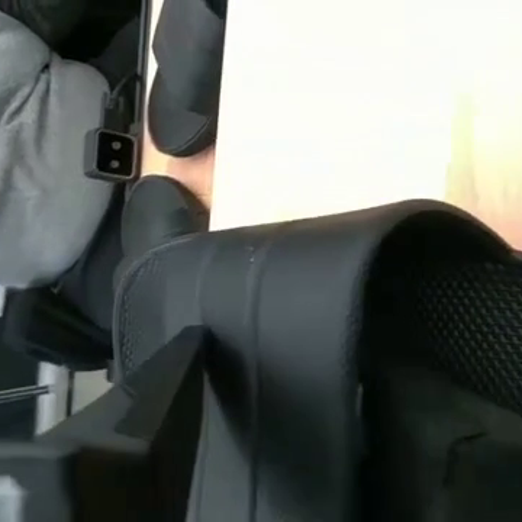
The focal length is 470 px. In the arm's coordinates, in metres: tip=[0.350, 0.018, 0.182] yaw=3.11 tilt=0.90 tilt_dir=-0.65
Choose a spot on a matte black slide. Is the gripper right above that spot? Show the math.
Matte black slide: at (187, 45)
Spot straight below the gripper: (268, 343)
Gap right in the picture ≈ -0.166 m
Gap up in the picture ≈ 0.193 m
Picture right, in the arm's axes = (cos(yaw), sin(yaw)) = (cos(3.11), sin(3.11)) = (-1.000, 0.032)
Picture up, in the arm's axes = (-sin(yaw), cos(yaw)) = (-0.032, -1.000)
Move = gap right × picture right + gap up × picture up = -0.166 × (-1.000, 0.032) + 0.193 × (-0.032, -1.000) = (0.160, -0.198) m
Goal = tip + move = (0.350, 0.018) + (0.160, -0.198) = (0.510, -0.180) m
Length of the move = √(0.160² + (-0.198)²) = 0.255 m
Lined up (within 0.02 m)? 0.255 ≥ 0.02, so no
